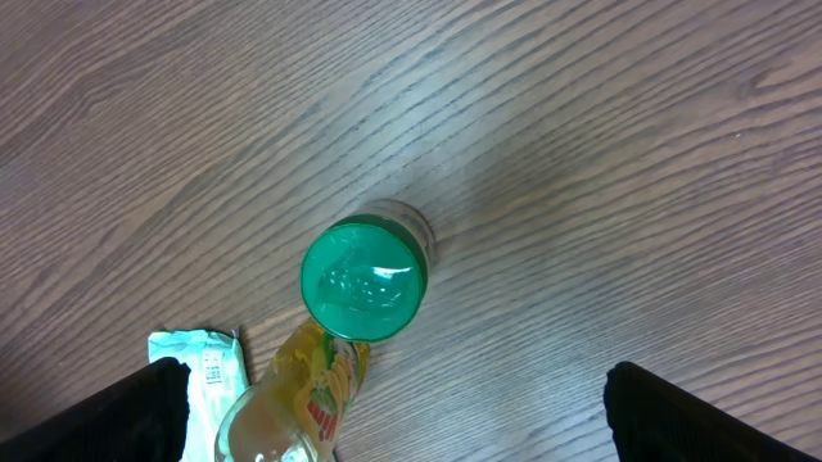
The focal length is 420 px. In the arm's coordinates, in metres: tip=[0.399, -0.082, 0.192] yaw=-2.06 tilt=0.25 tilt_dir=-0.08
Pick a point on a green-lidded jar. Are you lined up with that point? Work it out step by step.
Green-lidded jar: pixel (366, 262)
Where the gripper would land: (437, 222)
Error right in the picture ≈ -0.033 m
Error up in the picture ≈ -0.006 m
Picture right, in the arm's axes = (cos(yaw), sin(yaw)) = (cos(-2.06), sin(-2.06)) = (-0.470, -0.883)
Picture up, in the arm's axes = (-sin(yaw), cos(yaw)) = (0.883, -0.470)
Move = error right × picture right + error up × picture up = -0.033 × (-0.470, -0.883) + (-0.006) × (0.883, -0.470) = (0.010, 0.032) m
New position = tip + move = (0.399, -0.082) + (0.010, 0.032) = (0.409, -0.050) m
Distance to move = √(0.010² + 0.032²) = 0.034 m
Lined up (within 0.02 m)? 0.034 ≥ 0.02, so no
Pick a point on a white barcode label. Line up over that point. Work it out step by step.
White barcode label: pixel (212, 358)
Where the gripper would land: (437, 222)
Error right in the picture ≈ -0.163 m
Error up in the picture ≈ -0.104 m
Picture right, in the arm's axes = (cos(yaw), sin(yaw)) = (cos(-2.06), sin(-2.06)) = (-0.470, -0.883)
Picture up, in the arm's axes = (-sin(yaw), cos(yaw)) = (0.883, -0.470)
Move = error right × picture right + error up × picture up = -0.163 × (-0.470, -0.883) + (-0.104) × (0.883, -0.470) = (-0.015, 0.193) m
New position = tip + move = (0.399, -0.082) + (-0.015, 0.193) = (0.384, 0.111) m
Distance to move = √((-0.015)² + 0.193²) = 0.194 m
Lined up before moving (within 0.02 m)? 0.194 ≥ 0.02, so no
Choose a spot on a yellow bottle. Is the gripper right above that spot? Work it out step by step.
Yellow bottle: pixel (280, 427)
Where the gripper would land: (437, 222)
Error right in the picture ≈ -0.073 m
Error up in the picture ≈ -0.088 m
Picture right, in the arm's axes = (cos(yaw), sin(yaw)) = (cos(-2.06), sin(-2.06)) = (-0.470, -0.883)
Picture up, in the arm's axes = (-sin(yaw), cos(yaw)) = (0.883, -0.470)
Move = error right × picture right + error up × picture up = -0.073 × (-0.470, -0.883) + (-0.088) × (0.883, -0.470) = (-0.043, 0.106) m
New position = tip + move = (0.399, -0.082) + (-0.043, 0.106) = (0.356, 0.024) m
Distance to move = √((-0.043)² + 0.106²) = 0.114 m
Lined up (within 0.02 m)? 0.114 ≥ 0.02, so no
